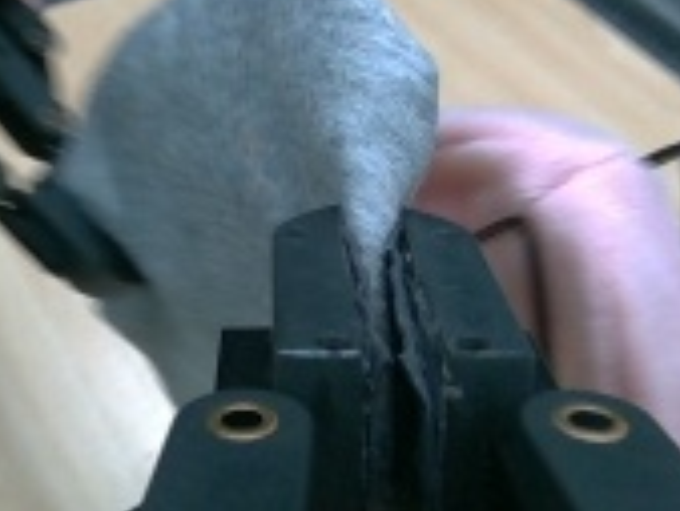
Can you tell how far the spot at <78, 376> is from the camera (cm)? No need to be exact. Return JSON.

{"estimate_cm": 40}

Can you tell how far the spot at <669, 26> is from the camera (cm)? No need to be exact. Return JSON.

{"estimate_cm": 160}

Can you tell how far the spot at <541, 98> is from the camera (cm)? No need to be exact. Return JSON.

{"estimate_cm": 55}

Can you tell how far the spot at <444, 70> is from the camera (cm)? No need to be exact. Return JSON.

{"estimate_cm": 56}

